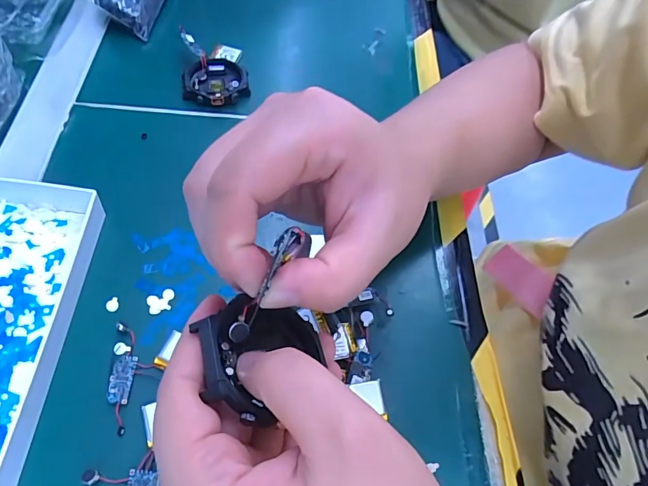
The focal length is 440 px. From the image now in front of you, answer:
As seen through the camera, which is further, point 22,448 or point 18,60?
point 18,60

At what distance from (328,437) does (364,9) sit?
546 mm

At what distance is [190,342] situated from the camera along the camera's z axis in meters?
0.148

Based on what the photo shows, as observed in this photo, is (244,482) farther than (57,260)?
No

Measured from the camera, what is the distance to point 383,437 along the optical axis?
12.3 cm

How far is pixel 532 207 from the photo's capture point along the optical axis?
499 mm

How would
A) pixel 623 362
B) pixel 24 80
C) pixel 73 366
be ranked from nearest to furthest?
1. pixel 73 366
2. pixel 623 362
3. pixel 24 80

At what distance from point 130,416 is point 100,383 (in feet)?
0.086

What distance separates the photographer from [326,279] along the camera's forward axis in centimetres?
14.9

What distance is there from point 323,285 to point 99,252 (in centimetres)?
18.8

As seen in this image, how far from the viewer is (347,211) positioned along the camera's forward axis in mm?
164

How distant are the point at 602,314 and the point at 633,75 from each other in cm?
12.8

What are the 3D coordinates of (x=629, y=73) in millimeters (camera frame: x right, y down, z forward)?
(159, -89, 268)

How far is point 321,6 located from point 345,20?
1.32 inches

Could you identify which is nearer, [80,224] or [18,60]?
[80,224]

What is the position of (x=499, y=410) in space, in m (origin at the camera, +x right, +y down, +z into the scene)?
(0.097, 0.096, 0.263)

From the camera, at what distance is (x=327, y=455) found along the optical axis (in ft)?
0.377

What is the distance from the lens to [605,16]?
273 mm

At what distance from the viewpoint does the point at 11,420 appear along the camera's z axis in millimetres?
206

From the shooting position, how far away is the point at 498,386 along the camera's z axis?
273 millimetres

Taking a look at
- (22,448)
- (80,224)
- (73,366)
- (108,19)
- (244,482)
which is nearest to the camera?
(244,482)

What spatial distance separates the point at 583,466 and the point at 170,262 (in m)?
0.262

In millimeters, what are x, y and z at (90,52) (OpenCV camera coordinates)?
(-203, -163, 362)
